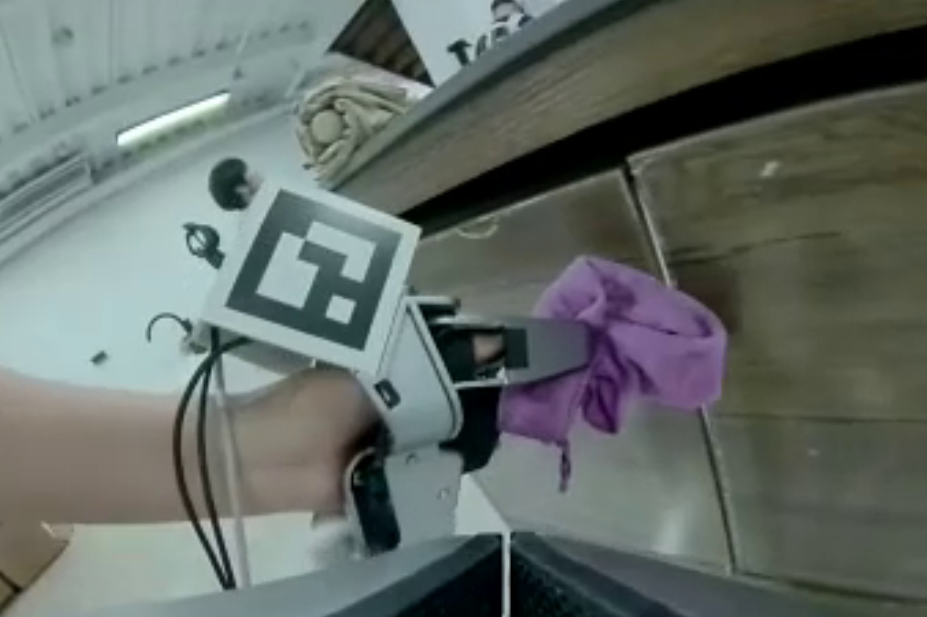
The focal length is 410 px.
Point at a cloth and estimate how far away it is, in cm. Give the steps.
Pixel: (629, 344)
Edge pixels: (545, 443), (676, 292)
Apparent size = √((676 - 545)² + (443 - 292)²) = 200 px
Real size ≈ 11.4 cm
Distance from the camera = focal length · real size / apparent size = 410 · 11.4 / 200 = 23.4 cm
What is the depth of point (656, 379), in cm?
22.7
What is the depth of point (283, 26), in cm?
334.6
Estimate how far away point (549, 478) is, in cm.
48.9
